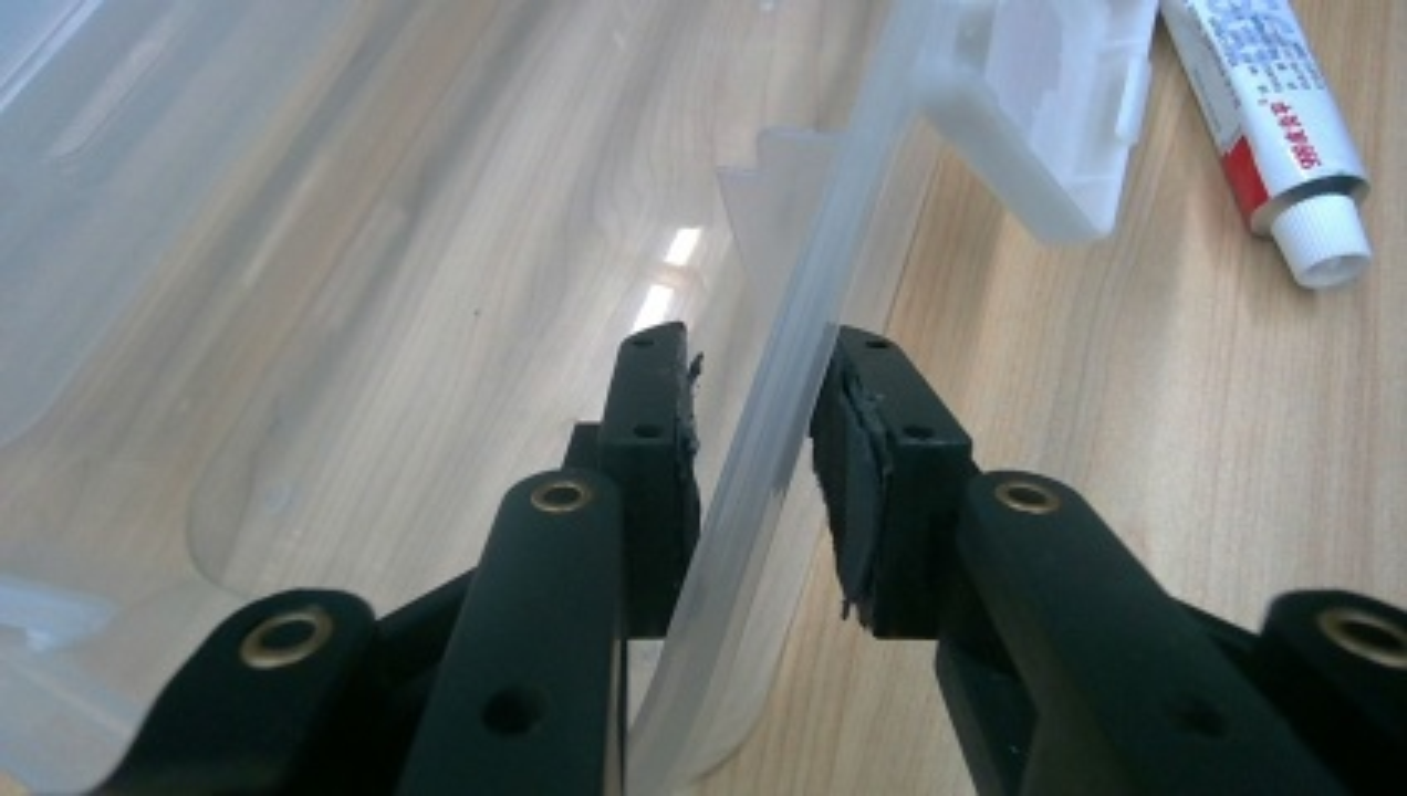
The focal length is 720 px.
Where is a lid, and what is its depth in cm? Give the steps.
Position in the image: (1315, 230)
Opposite edges: (1306, 200), (1337, 284)
Size in pixels = sqrt((1337 - 1306)^2 + (284 - 200)^2) = 90 px
Actual size: about 2.0 cm
Distance = focal length * actual size / size in pixels = 720 * 2.0 / 90 = 16.0 cm
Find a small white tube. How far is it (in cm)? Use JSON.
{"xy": [1292, 164], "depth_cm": 16.1}
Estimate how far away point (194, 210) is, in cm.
25.8
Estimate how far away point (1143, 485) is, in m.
0.160
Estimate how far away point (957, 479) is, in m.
0.077
